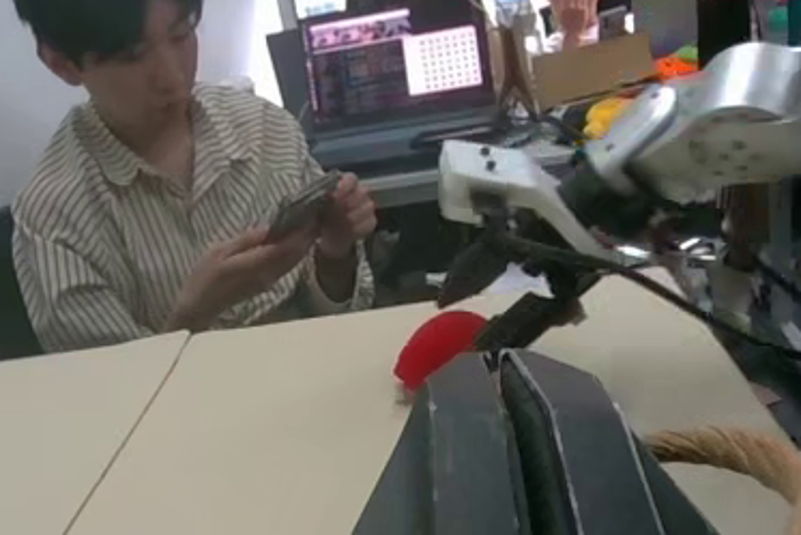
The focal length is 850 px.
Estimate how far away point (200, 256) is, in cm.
104.1
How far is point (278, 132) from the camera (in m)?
1.14
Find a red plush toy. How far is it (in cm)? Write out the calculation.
Position in the image: (449, 334)
Edge pixels: (395, 374), (477, 315)
Size in the image = √((477 − 395)² + (374 − 315)²) = 101 px
True size ≈ 6.5 cm
Depth = focal length × true size / size in the image = 850 × 6.5 / 101 = 54.7 cm
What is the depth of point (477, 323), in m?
0.53
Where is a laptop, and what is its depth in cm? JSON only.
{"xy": [400, 76], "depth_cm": 141.7}
